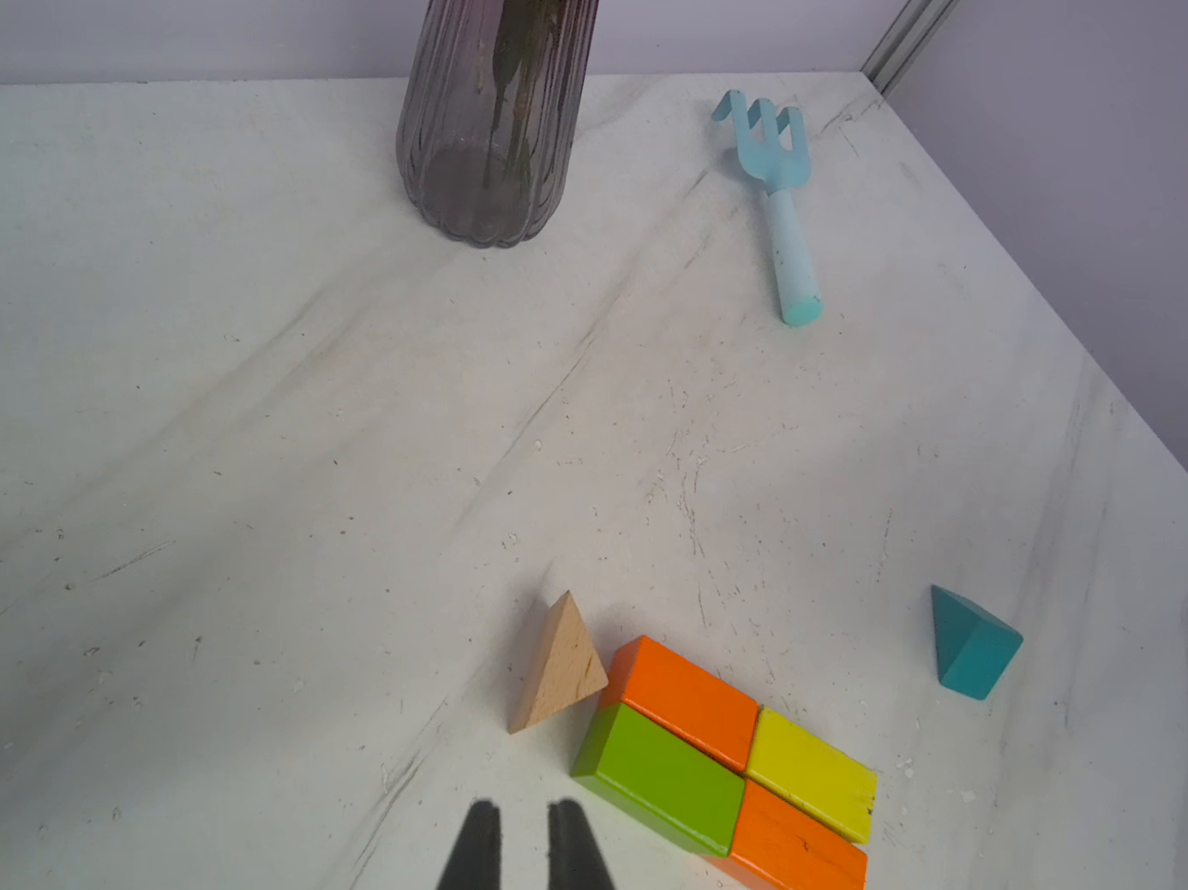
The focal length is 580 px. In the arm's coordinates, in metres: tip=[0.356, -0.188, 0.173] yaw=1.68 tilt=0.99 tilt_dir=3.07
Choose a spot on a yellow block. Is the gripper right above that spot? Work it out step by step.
Yellow block: pixel (795, 765)
Going straight down, the gripper lands at: (426, 838)
Gap right in the image ≈ 0.151 m
Gap up in the image ≈ 0.026 m
Image right, in the arm's axes = (cos(yaw), sin(yaw)) = (cos(1.68), sin(1.68)) = (-0.109, 0.994)
Image up, in the arm's axes = (-sin(yaw), cos(yaw)) = (-0.994, -0.109)
Move = gap right × image right + gap up × image up = 0.151 × (-0.109, 0.994) + 0.026 × (-0.994, -0.109) = (-0.042, 0.147) m
New position = tip + move = (0.356, -0.188) + (-0.042, 0.147) = (0.314, -0.041) m
Length of the move = √((-0.042)² + 0.147²) = 0.153 m
Lined up (within 0.02 m)? 0.153 ≥ 0.02, so no
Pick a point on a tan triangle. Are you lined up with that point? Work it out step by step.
Tan triangle: pixel (566, 672)
Going straight down, the gripper lands at: (426, 838)
Gap right in the image ≈ 0.048 m
Gap up in the image ≈ 0.056 m
Image right, in the arm's axes = (cos(yaw), sin(yaw)) = (cos(1.68), sin(1.68)) = (-0.109, 0.994)
Image up, in the arm's axes = (-sin(yaw), cos(yaw)) = (-0.994, -0.109)
Move = gap right × image right + gap up × image up = 0.048 × (-0.109, 0.994) + 0.056 × (-0.994, -0.109) = (-0.061, 0.042) m
New position = tip + move = (0.356, -0.188) + (-0.061, 0.042) = (0.295, -0.146) m
Length of the move = √((-0.061)² + 0.042²) = 0.074 m
Lined up (within 0.02 m)? 0.074 ≥ 0.02, so no
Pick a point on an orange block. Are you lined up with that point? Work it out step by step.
Orange block: pixel (657, 683)
Going straight down, the gripper lands at: (426, 838)
Gap right in the image ≈ 0.088 m
Gap up in the image ≈ 0.055 m
Image right, in the arm's axes = (cos(yaw), sin(yaw)) = (cos(1.68), sin(1.68)) = (-0.109, 0.994)
Image up, in the arm's axes = (-sin(yaw), cos(yaw)) = (-0.994, -0.109)
Move = gap right × image right + gap up × image up = 0.088 × (-0.109, 0.994) + 0.055 × (-0.994, -0.109) = (-0.064, 0.081) m
New position = tip + move = (0.356, -0.188) + (-0.064, 0.081) = (0.292, -0.107) m
Length of the move = √((-0.064)² + 0.081²) = 0.103 m
Lined up (within 0.02 m)? 0.103 ≥ 0.02, so no
